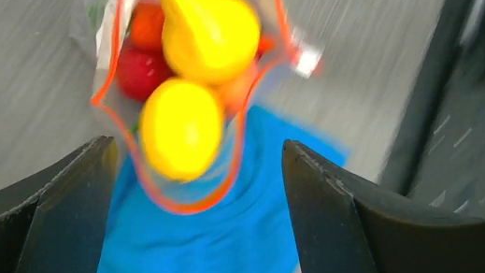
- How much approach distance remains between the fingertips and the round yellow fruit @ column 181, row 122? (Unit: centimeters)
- 8.7 centimeters.
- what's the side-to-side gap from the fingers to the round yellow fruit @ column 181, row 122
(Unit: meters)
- Left by 0.015 meters.
